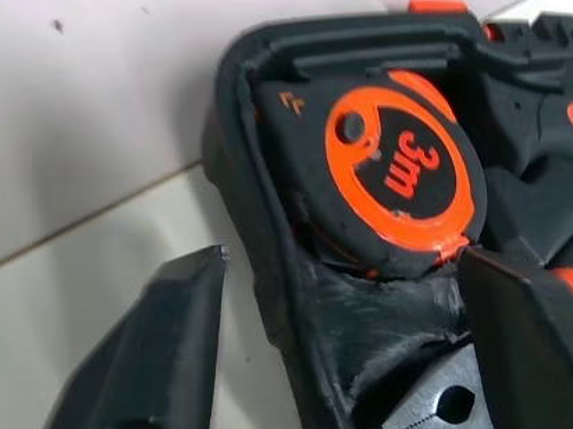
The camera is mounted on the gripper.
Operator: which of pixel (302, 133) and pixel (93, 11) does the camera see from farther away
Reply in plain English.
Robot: Pixel (93, 11) is farther.
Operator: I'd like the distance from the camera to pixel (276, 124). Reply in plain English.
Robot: That's 5.1 inches.
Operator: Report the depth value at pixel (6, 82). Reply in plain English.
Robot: It's 6.0 inches away.
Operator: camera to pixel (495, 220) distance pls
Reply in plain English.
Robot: Roughly 5.8 inches from the viewpoint.
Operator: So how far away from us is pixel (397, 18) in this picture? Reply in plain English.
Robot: The depth is 6.4 inches.
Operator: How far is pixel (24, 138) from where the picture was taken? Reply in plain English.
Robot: Depth: 5.7 inches.
